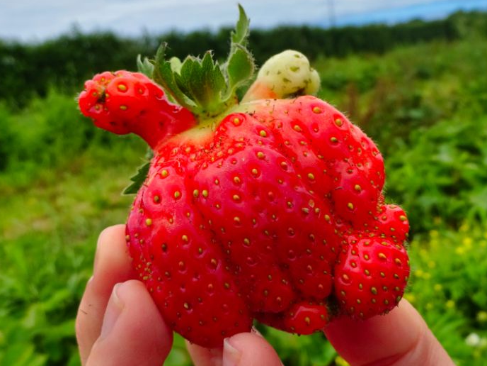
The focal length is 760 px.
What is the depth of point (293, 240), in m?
0.15
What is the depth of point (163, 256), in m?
0.15
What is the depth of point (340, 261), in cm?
15.6
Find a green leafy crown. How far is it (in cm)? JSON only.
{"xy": [204, 74], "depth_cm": 15.5}
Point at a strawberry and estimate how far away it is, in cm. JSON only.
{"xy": [251, 196], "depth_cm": 14.9}
